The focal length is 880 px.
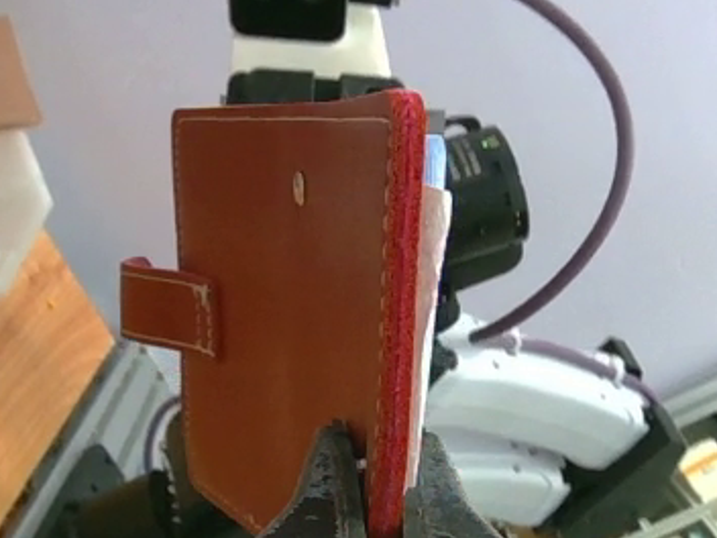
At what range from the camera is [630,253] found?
0.808m

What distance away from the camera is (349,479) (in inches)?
4.51

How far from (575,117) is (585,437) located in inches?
13.29

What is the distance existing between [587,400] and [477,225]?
0.182 metres

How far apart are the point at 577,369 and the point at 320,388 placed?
427 mm

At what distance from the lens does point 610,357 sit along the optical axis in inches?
22.33

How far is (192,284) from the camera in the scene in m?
0.163

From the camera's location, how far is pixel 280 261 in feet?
0.454

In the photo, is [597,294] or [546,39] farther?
[597,294]

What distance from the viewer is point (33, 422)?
56.3cm

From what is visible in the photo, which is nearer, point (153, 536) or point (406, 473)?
point (406, 473)

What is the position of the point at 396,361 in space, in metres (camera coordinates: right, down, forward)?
(0.005, 0.011, 0.105)

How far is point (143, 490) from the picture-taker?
0.509 meters

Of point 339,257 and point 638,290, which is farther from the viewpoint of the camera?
point 638,290

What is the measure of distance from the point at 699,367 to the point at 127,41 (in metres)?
0.602

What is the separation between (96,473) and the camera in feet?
1.925

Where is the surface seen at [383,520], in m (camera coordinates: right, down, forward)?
(0.003, 0.030, 0.101)

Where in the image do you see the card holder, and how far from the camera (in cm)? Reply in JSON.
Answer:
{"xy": [302, 298], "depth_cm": 13.3}
